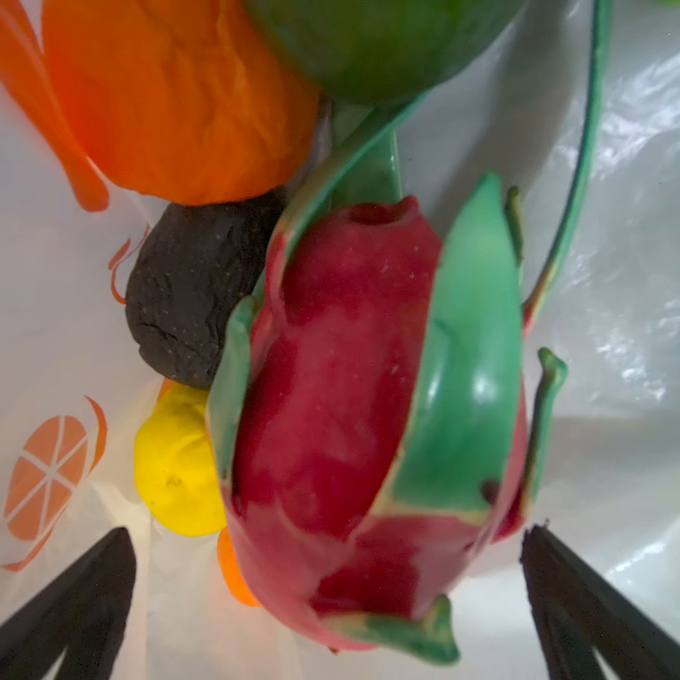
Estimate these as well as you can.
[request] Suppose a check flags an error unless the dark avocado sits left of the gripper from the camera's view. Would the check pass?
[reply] Yes
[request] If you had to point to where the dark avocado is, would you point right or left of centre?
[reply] Left
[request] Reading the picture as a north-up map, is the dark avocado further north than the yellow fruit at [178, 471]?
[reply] Yes
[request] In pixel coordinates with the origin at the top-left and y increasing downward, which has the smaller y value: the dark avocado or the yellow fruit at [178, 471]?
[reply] The dark avocado
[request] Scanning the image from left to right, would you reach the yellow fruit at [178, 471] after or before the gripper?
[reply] Before
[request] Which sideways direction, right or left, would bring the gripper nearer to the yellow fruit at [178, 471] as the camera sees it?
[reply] Left
